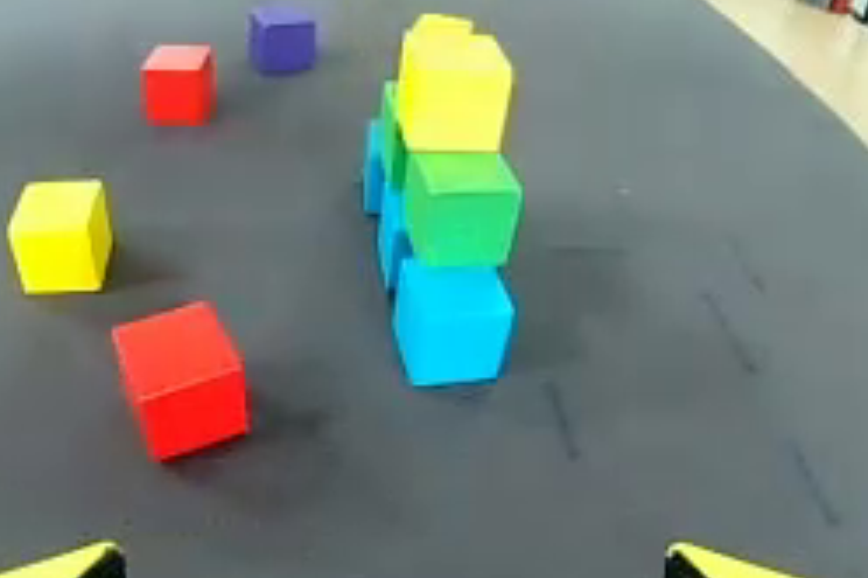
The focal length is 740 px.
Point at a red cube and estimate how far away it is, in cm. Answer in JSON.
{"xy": [180, 376], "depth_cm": 19.1}
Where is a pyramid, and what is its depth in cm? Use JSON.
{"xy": [453, 208], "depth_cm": 22.1}
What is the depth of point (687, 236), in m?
0.32
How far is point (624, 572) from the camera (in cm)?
19.3
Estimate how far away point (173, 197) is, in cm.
30.1
